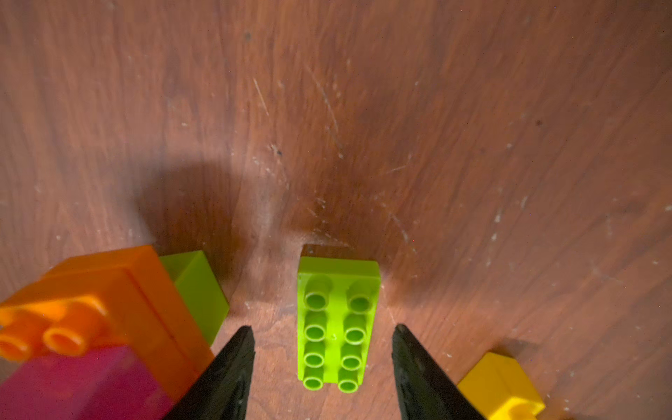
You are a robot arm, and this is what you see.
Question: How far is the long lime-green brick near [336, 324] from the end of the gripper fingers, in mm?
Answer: 7 mm.

